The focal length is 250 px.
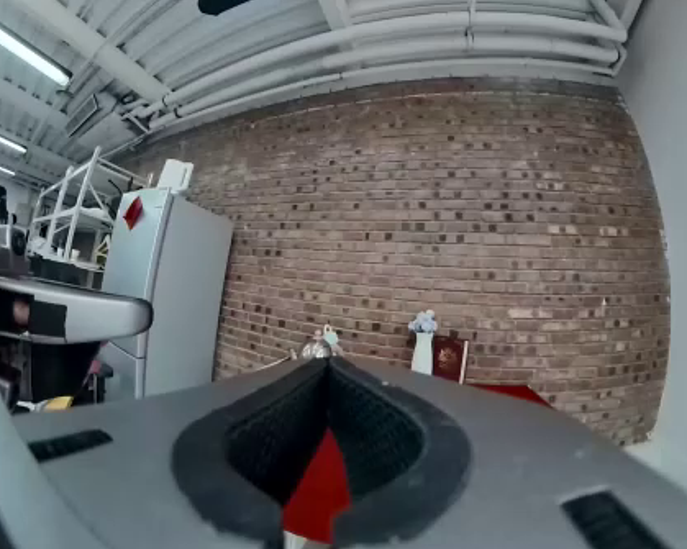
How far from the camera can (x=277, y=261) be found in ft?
4.728

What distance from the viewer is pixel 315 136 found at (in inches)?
57.40

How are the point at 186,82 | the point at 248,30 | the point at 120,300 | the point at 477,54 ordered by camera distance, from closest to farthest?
the point at 120,300 → the point at 477,54 → the point at 248,30 → the point at 186,82

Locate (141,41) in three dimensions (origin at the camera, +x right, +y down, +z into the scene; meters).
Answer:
(-1.657, -1.859, 1.112)

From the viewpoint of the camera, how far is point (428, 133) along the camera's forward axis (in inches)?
49.28

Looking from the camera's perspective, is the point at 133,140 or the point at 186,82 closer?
the point at 186,82

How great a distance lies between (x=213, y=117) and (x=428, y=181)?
6.373 ft

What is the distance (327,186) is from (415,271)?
707 mm

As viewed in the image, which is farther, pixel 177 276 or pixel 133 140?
pixel 133 140

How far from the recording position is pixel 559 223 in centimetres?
102.2

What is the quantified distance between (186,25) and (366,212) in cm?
196.4

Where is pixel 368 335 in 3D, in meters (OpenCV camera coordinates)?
(0.125, 0.308, 1.254)

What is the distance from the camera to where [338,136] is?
1.412 metres

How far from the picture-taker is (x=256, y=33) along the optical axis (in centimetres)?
122.2

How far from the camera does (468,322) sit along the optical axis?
1.127 meters

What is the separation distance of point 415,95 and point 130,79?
2440 millimetres

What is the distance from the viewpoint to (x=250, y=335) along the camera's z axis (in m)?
1.446

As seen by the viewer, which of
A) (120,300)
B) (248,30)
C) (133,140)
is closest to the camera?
(120,300)

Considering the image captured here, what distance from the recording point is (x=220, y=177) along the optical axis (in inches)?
65.48

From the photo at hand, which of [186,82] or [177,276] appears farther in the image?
[186,82]

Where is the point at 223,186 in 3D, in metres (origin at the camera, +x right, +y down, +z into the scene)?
(-0.893, -0.646, 1.643)

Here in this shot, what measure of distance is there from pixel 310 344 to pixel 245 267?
0.848 meters

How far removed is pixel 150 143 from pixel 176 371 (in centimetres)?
256.5
